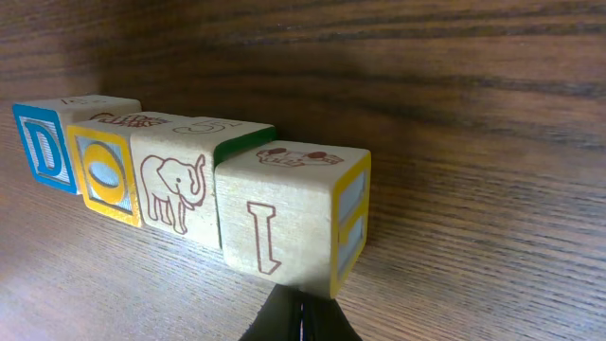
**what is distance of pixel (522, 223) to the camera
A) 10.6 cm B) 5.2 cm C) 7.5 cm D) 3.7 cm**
C

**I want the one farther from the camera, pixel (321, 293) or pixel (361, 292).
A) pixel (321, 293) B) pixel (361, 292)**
B

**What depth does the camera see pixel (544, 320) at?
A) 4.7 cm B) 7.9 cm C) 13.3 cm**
B

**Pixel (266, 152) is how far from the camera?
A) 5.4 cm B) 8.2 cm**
B

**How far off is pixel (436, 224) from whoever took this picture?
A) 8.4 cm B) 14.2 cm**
A

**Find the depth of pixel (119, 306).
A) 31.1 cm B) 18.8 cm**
B

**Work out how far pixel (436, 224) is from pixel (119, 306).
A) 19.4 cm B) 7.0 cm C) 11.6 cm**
A

